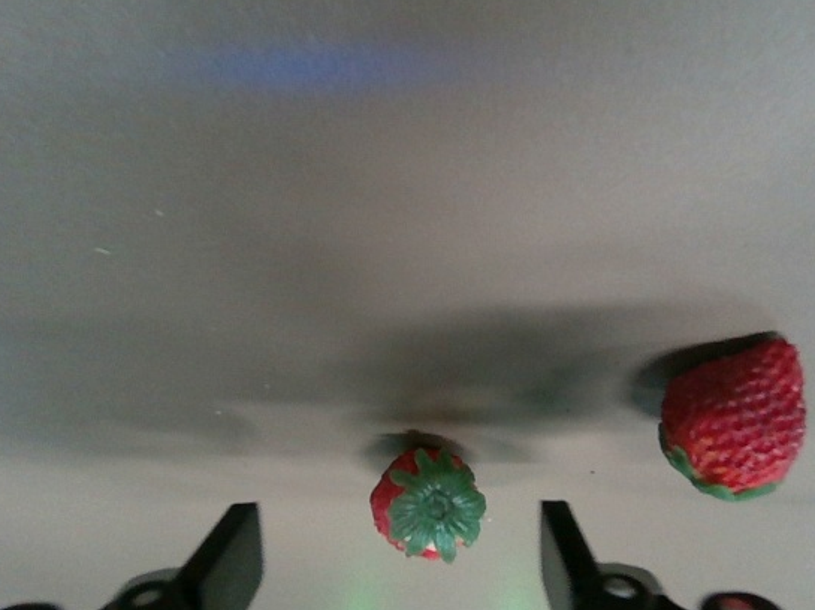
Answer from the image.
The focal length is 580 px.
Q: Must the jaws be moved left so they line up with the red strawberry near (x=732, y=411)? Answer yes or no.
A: No
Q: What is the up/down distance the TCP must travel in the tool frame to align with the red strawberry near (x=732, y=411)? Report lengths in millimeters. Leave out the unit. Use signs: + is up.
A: +40
